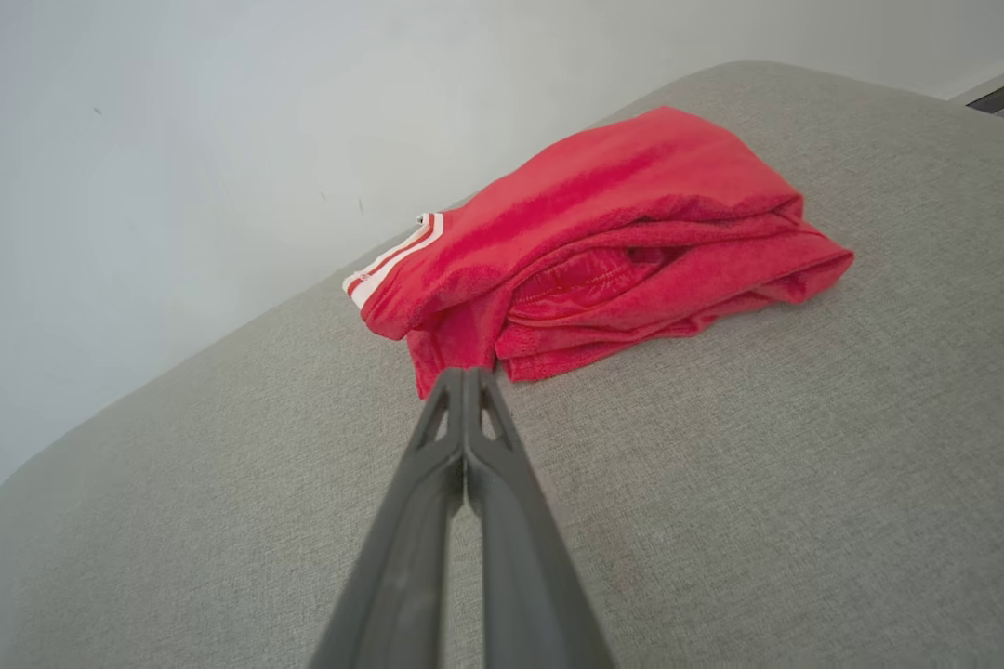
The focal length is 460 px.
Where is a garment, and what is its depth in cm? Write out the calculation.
Position in the image: (611, 242)
Edges: (361, 319), (790, 186)
Apparent span = sqrt((790 - 361)**2 + (319 - 186)**2) = 449 px
Actual span ~ 19.6 cm
Depth = focal length * actual span / apparent span = 460 * 19.6 / 449 = 20.1 cm
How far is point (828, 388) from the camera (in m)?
0.174
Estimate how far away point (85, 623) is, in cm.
26.9
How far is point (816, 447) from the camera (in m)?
0.163
